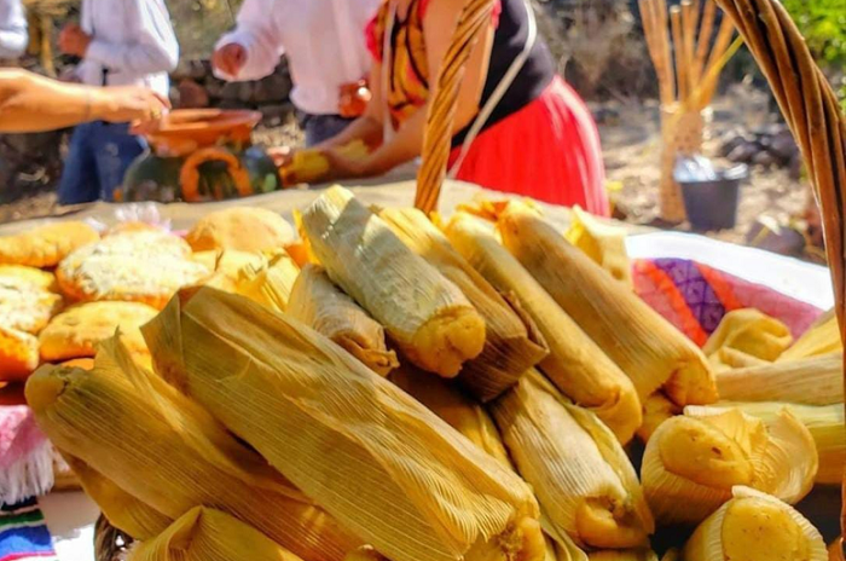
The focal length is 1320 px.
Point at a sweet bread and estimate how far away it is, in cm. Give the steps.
Position in the image: (129, 269)
Edge pixels: (57, 276), (204, 266)
Apparent size = √((204 - 57)² + (276 - 266)²) = 147 px
Actual size ≈ 9.9 cm
Depth = focal length · actual size / apparent size = 1320 · 9.9 / 147 = 88.9 cm
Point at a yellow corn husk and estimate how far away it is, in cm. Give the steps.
Position in the image: (556, 329)
Edge pixels: (455, 215), (636, 428)
Apparent size = √((636 - 455)² + (428 - 215)²) = 280 px
Actual size ≈ 16.3 cm
Depth = focal length · actual size / apparent size = 1320 · 16.3 / 280 = 76.8 cm
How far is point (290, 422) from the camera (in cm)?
69.8
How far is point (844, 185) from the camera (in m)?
0.68
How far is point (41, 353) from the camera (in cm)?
83.6
